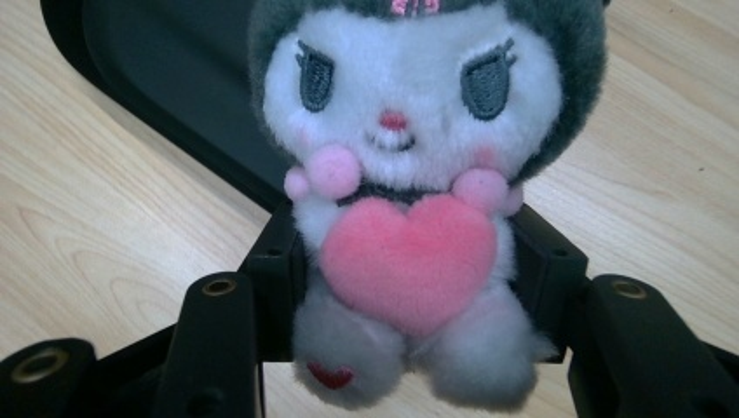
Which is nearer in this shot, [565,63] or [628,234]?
[565,63]

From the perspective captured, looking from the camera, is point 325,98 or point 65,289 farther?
point 65,289

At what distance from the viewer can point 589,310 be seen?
68 mm

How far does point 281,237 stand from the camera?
0.275 feet

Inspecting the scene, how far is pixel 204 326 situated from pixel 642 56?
0.271 meters

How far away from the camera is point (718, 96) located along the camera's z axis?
8.57 inches

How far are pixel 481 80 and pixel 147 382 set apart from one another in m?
0.079

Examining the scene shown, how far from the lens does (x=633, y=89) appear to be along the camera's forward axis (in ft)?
0.723

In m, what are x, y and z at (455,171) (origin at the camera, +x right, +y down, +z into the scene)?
(0.018, -0.008, 0.077)

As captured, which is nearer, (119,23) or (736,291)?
(736,291)

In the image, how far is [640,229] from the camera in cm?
21.2

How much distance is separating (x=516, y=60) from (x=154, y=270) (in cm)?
22.6

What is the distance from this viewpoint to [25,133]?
0.236m

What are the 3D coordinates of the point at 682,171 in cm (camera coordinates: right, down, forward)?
(17.9, -2.1, 21.4)

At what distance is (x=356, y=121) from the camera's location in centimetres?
7.5

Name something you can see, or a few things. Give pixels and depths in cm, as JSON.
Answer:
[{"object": "small plush toy", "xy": [410, 175], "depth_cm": 7.7}, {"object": "pink heart", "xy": [406, 262], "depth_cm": 7.3}]

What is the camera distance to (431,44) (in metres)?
0.070

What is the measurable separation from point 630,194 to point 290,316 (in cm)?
21.6
